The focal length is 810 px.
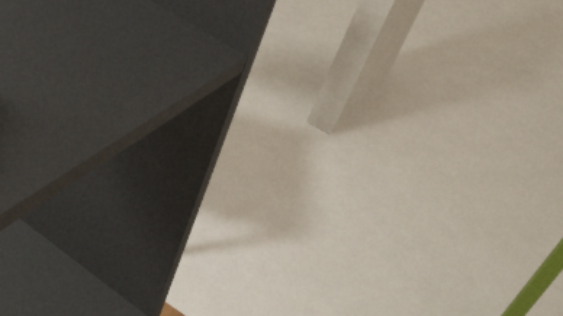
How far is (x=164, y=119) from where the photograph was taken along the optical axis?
0.39 metres

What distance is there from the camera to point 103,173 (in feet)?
1.75

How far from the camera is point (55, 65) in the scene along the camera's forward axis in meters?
0.38

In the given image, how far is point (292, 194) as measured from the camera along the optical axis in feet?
8.28

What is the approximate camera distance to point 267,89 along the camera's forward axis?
2.94 metres
